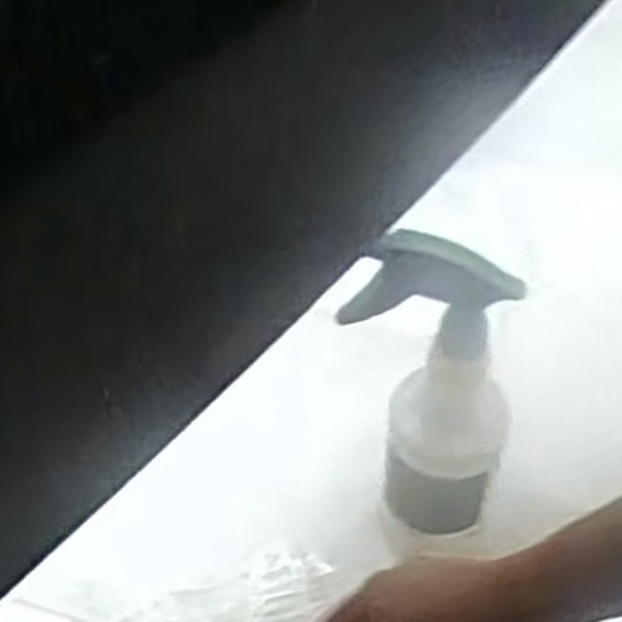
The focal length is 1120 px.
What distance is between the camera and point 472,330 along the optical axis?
2.361ft

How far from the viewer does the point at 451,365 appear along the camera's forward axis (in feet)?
2.38

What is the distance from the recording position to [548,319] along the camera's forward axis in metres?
0.99

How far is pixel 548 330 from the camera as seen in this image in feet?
3.23

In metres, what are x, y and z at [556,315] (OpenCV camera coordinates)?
(0.217, 0.004, 0.989)

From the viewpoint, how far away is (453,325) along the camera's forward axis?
71.6 cm

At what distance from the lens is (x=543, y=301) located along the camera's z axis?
1.00m

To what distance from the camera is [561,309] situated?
99.2 centimetres

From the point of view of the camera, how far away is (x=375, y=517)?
0.85 meters

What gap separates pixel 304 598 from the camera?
818mm
